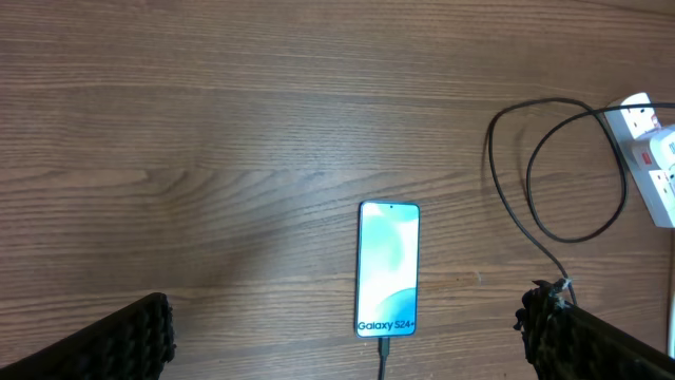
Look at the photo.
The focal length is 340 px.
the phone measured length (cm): 16
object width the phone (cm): 7
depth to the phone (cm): 41
